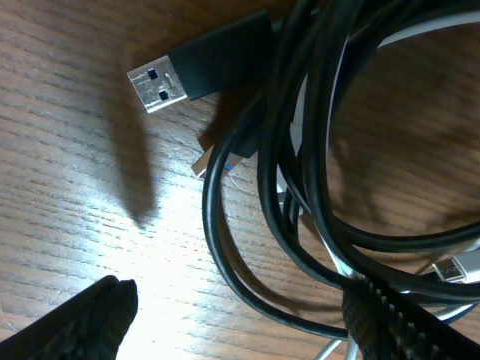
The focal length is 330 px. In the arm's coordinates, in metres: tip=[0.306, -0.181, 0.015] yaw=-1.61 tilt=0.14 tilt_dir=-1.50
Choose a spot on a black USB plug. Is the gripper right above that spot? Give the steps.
Black USB plug: at (189, 73)
Spot straight below the gripper: (229, 244)
Offset right in the image ≈ -0.010 m
Offset up in the image ≈ 0.060 m
Image right, in the arm's axes = (cos(yaw), sin(yaw)) = (cos(-1.61), sin(-1.61)) = (-0.039, -0.999)
Image up, in the arm's axes = (-sin(yaw), cos(yaw)) = (0.999, -0.039)
Move = offset right × image right + offset up × image up = -0.010 × (-0.039, -0.999) + 0.060 × (0.999, -0.039) = (0.060, 0.008) m
Goal = tip + move = (0.306, -0.181) + (0.060, 0.008) = (0.366, -0.173) m
Distance to move = √(0.060² + 0.008²) = 0.061 m
Lined up (within 0.02 m)? 0.061 ≥ 0.02, so no
